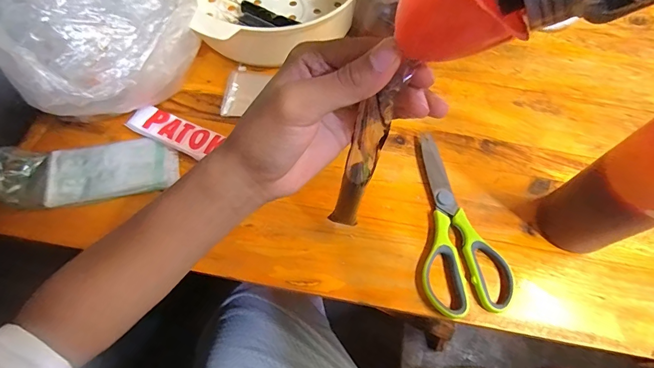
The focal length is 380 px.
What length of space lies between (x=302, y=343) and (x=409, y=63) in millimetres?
439

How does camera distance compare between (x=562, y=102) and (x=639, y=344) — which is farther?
(x=562, y=102)

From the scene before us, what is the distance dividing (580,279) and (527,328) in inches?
3.18

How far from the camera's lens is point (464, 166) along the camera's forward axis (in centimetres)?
43.4

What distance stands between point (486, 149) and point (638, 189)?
167mm

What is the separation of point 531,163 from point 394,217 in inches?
7.12

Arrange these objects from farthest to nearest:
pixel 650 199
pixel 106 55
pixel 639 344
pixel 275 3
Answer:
1. pixel 275 3
2. pixel 639 344
3. pixel 106 55
4. pixel 650 199

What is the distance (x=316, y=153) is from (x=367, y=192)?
0.173 metres

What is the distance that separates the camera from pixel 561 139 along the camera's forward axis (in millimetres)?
462

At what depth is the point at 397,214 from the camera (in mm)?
407

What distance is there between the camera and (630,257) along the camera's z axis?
1.299ft

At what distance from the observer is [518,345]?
1.005 m

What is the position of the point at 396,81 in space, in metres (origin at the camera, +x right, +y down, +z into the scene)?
(0.036, -0.053, 0.198)

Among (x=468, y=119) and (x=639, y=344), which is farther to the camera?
(x=468, y=119)

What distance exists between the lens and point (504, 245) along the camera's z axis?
1.301ft

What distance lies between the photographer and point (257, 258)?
37.7cm

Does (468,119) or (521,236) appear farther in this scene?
(468,119)

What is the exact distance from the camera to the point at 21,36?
302mm

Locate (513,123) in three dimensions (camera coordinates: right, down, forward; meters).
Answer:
(0.227, -0.074, 0.463)

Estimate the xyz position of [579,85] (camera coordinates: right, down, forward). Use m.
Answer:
(0.333, -0.130, 0.504)

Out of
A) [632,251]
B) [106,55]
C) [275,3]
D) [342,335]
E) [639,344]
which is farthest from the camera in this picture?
[342,335]

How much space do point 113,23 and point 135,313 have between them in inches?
9.41

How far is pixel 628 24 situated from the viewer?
21.65 inches
